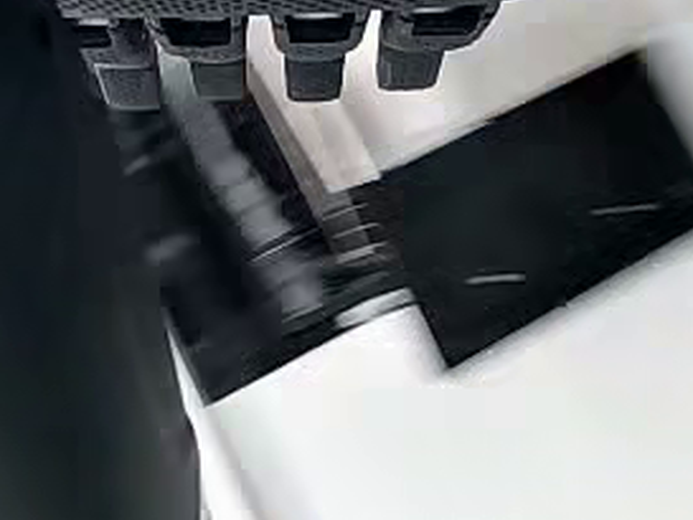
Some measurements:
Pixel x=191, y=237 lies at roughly 73.5 centimetres from the camera.
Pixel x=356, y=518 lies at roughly 77.6 centimetres from the camera.
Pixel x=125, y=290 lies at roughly 6.3 centimetres from the camera.
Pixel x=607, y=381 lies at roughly 87.6 centimetres from the camera.
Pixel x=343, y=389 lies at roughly 77.7 centimetres from the camera.
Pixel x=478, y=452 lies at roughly 82.3 centimetres from the camera.
